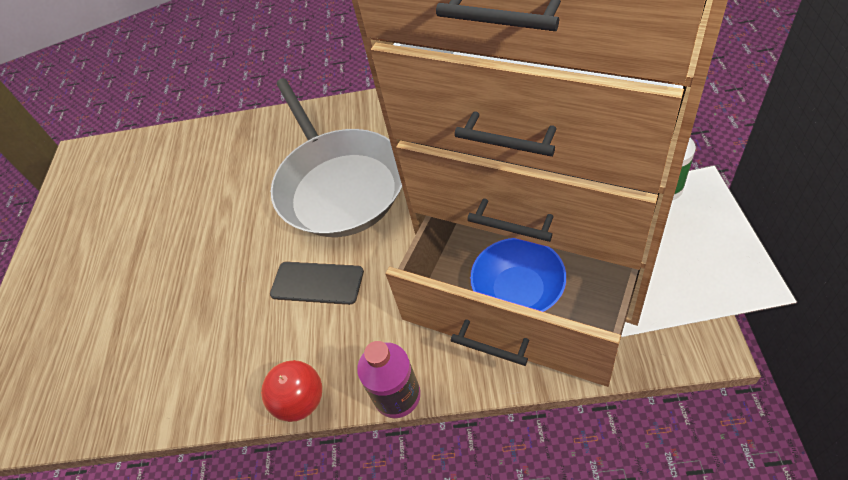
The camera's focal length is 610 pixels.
Operator: How far does the camera sit from the bottle near (389, 379)?
Robot: Roughly 75.2 cm from the viewpoint.
Operator: How far does the camera sit from the pan near (334, 178)?
Robot: Roughly 111.3 cm from the viewpoint.
Operator: How far does the camera sit from the bowl near (520, 273)?
Robot: Roughly 91.6 cm from the viewpoint.
Operator: How far does the camera sit from the phone near (317, 283)?
Robot: Roughly 97.4 cm from the viewpoint.
Operator: How far does the camera sit from the spot at (419, 258)?
Robot: Roughly 87.9 cm from the viewpoint.
Operator: How far does the camera sit from the spot at (161, 257)?
Robot: Roughly 106.8 cm from the viewpoint.
